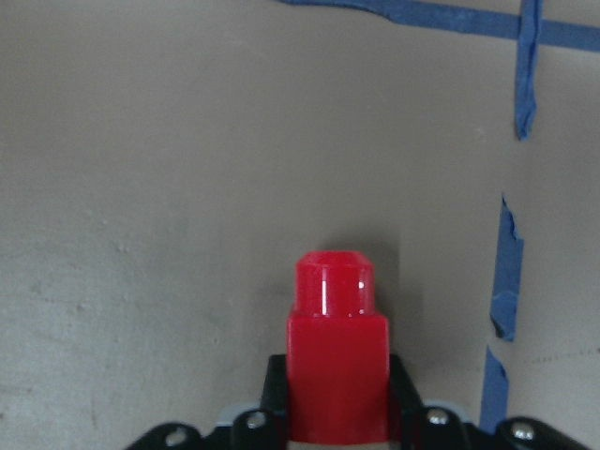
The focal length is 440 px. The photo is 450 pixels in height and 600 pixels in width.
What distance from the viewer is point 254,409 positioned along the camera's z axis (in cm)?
11.6

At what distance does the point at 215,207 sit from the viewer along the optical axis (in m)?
0.16

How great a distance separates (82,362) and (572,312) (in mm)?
186

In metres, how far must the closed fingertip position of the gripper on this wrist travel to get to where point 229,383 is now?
0.04

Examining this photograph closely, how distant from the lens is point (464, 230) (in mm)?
167

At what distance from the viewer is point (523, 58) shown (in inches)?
6.64

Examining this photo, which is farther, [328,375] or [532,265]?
[532,265]

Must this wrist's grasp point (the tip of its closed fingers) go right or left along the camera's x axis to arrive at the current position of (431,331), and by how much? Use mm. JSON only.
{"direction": "right", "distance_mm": 37}

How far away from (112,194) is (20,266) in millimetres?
43

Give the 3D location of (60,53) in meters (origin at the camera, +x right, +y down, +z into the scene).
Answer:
(-0.091, -0.064, 0.163)

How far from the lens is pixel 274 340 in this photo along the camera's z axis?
0.537 feet

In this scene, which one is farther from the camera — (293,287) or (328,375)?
(293,287)

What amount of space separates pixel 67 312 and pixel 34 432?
0.151 feet

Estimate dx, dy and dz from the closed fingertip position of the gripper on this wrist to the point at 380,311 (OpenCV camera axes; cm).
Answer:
(1.8, -2.5, 0.5)

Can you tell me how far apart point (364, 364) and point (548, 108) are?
12.2cm

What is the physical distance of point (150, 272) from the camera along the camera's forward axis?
6.41 inches

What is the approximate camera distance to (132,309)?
16.2 centimetres

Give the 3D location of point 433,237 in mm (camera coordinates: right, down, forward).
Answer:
(50, 5, 166)

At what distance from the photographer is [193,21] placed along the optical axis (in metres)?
0.17

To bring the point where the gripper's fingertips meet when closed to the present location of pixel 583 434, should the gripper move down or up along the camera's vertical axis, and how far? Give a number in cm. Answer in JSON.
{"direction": "down", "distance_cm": 2.3}

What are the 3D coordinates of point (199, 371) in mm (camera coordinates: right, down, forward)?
(-38, 55, 163)

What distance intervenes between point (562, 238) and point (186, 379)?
15.3 centimetres

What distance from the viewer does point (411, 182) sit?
166 millimetres

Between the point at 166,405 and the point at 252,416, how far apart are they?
2.53 inches

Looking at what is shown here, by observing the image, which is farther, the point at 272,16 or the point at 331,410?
the point at 272,16
